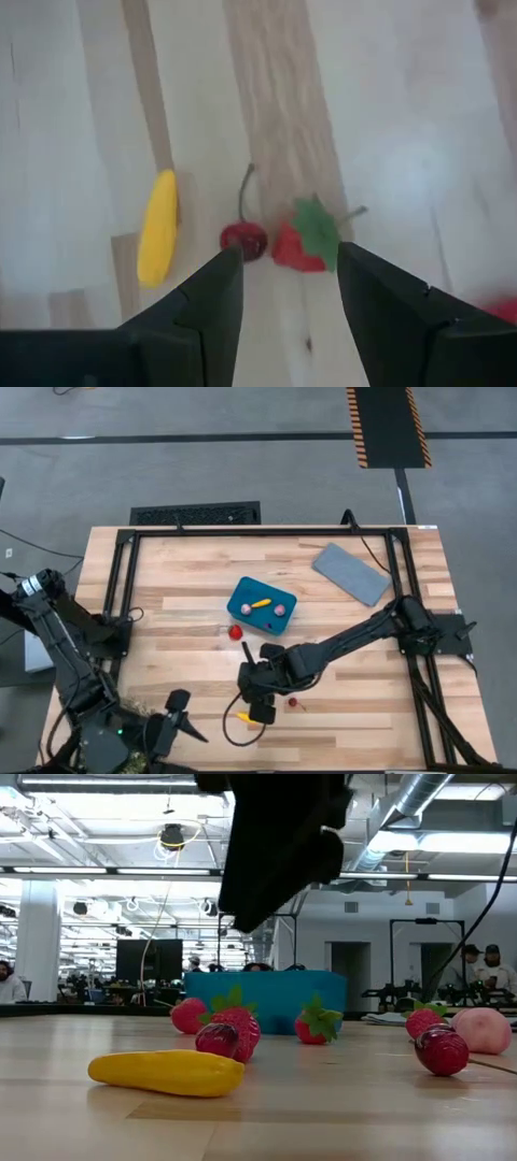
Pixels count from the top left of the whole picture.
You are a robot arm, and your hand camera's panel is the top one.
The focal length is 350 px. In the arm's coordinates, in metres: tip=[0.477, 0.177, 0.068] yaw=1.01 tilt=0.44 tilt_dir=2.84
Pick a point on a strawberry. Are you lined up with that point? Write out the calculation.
Strawberry: at (305, 242)
Going straight down, the gripper lands at: (294, 242)
Error right in the picture ~ 0.005 m
Error up in the picture ~ 0.000 m
Picture right, in the arm's axes = (cos(yaw), sin(yaw)) = (cos(1.01), sin(1.01)) = (0.532, 0.847)
Picture up, in the arm's axes = (-sin(yaw), cos(yaw)) = (-0.847, 0.532)
Move = error right * picture right + error up * picture up = 0.005 * (0.532, 0.847) + 0.000 * (-0.847, 0.532) = (0.003, 0.004) m
New position = tip + move = (0.477, 0.177) + (0.003, 0.004) = (0.480, 0.181) m
Distance to move = sqrt(0.003**2 + 0.004**2) = 0.005 m
Lined up (within 0.02 m)? 0.005 < 0.02, so yes
